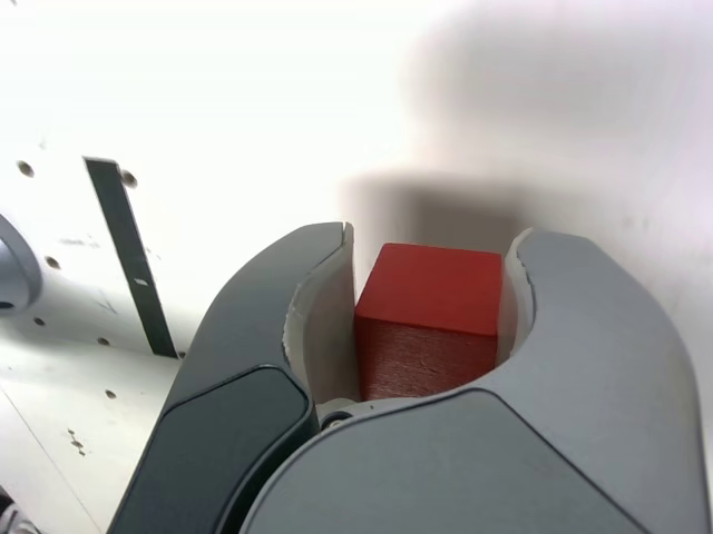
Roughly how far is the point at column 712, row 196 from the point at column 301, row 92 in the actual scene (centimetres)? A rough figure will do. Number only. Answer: 18
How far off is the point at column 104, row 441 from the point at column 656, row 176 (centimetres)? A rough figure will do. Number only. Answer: 48
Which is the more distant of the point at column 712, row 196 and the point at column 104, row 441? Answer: point at column 104, row 441
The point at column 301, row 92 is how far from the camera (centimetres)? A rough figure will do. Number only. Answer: 19
